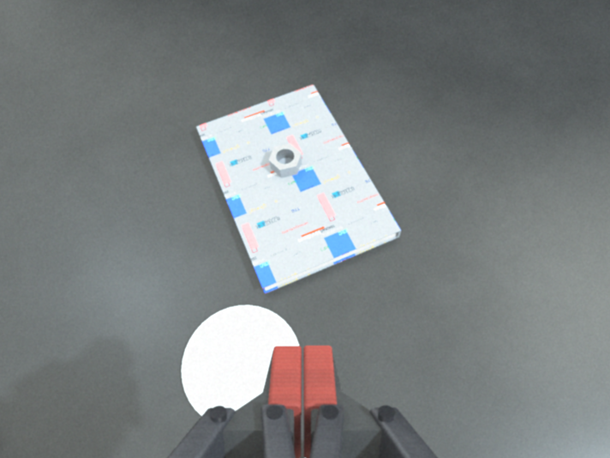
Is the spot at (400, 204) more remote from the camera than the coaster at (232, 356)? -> Yes.
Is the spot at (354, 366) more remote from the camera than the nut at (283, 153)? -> No.
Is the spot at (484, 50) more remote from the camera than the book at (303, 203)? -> Yes.
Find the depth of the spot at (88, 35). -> About 54.0 centimeters from the camera.
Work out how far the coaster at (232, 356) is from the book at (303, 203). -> approx 14.1 centimeters
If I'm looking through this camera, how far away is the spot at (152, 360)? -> About 36.4 centimeters from the camera.
